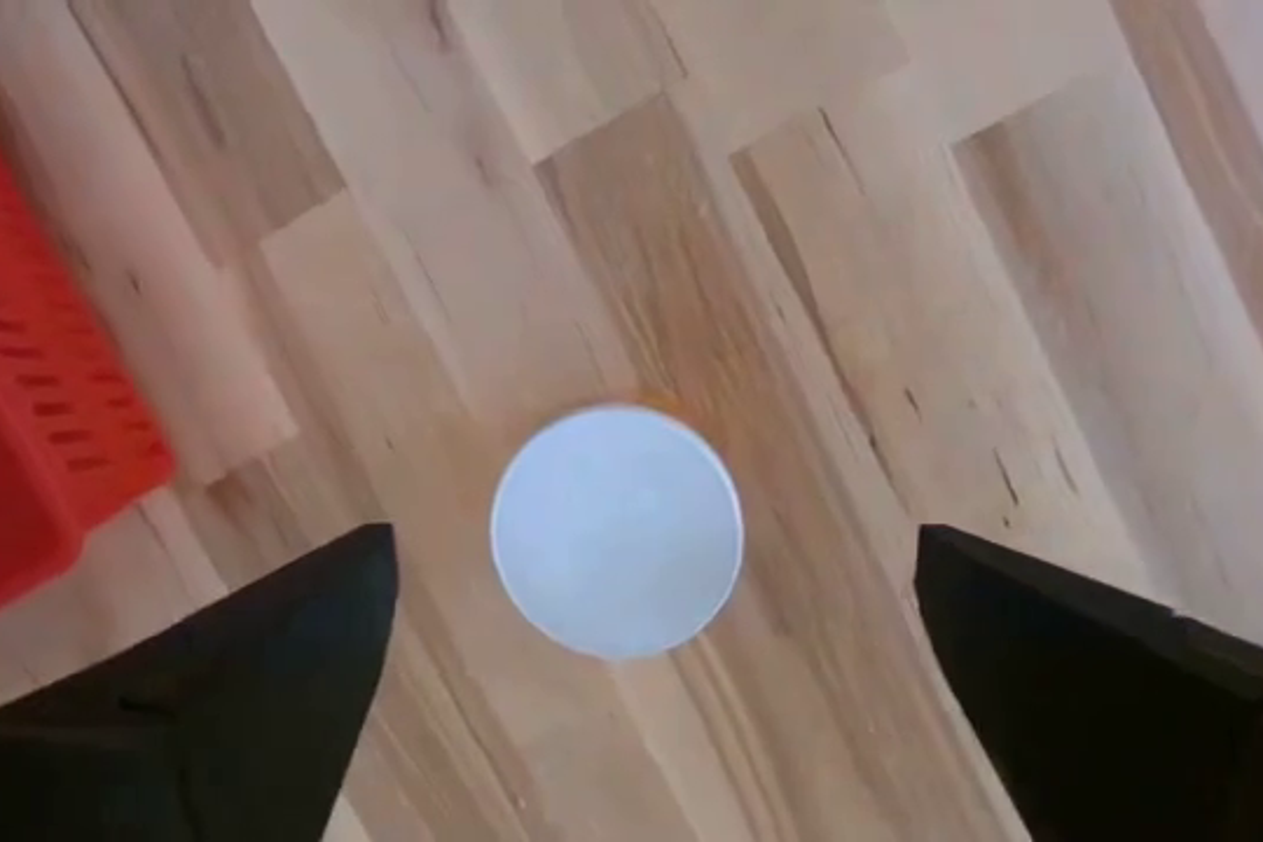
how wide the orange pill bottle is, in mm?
44 mm
